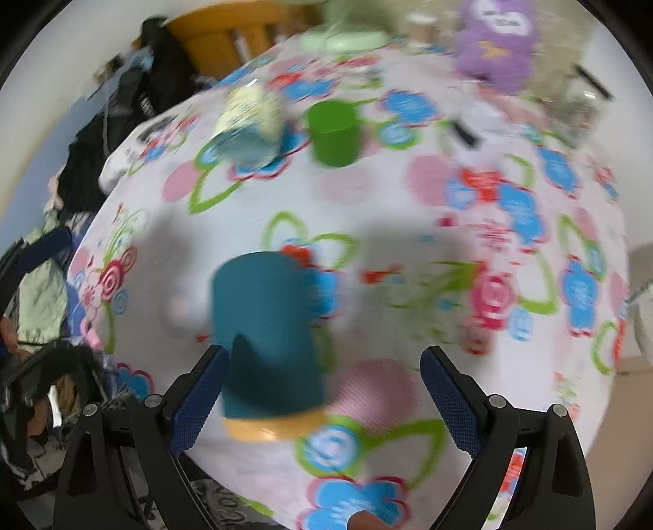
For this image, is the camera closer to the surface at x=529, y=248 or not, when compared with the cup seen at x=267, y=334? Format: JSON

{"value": false}

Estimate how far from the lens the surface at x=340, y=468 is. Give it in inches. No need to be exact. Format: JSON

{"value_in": 6}

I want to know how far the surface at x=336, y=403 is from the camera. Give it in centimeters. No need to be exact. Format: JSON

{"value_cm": 16}

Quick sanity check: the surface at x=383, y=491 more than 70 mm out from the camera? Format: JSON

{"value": true}

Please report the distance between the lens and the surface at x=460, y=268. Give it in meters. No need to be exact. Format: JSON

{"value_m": 0.18}

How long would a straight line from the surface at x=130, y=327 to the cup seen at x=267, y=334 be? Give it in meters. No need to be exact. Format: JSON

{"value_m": 0.18}

